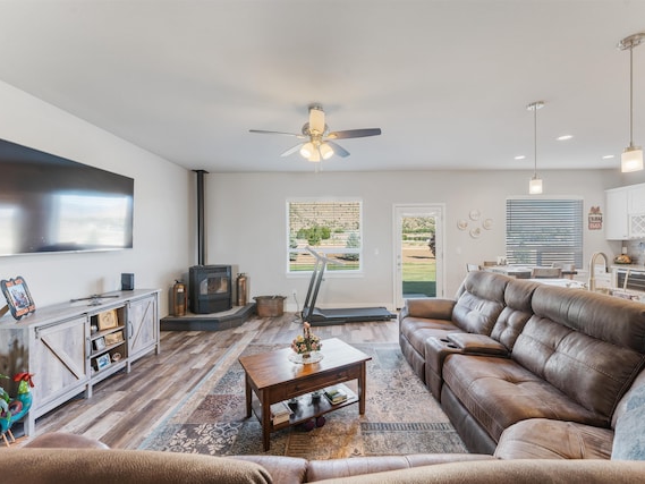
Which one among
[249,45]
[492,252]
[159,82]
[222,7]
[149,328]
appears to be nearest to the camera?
[222,7]

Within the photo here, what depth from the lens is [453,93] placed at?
2.61m

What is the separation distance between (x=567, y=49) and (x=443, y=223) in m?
3.97

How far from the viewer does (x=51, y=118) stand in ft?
9.73

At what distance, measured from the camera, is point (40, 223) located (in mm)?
2668

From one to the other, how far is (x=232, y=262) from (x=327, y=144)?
3.76 metres

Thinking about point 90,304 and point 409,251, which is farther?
point 409,251

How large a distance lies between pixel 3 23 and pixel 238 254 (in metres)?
4.41

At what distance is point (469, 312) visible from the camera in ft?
10.3

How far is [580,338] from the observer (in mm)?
1876

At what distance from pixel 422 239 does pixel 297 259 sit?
8.52ft

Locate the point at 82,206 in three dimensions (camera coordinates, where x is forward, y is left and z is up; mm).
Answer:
(3101, 2496, 367)

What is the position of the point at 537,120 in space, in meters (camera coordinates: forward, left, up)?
(3.20, -2.46, 1.38)

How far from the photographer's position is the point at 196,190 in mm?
5883

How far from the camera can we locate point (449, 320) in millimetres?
3558

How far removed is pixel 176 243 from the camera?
5309 millimetres

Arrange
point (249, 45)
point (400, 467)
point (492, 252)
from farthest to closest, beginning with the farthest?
point (492, 252), point (249, 45), point (400, 467)

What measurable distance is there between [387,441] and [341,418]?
16.5 inches

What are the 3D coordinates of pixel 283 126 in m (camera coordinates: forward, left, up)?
(3.39, 0.44, 1.35)

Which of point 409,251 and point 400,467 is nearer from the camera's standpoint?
point 400,467

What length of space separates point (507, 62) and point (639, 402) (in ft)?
7.39

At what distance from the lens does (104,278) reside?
141 inches

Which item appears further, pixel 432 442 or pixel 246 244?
pixel 246 244
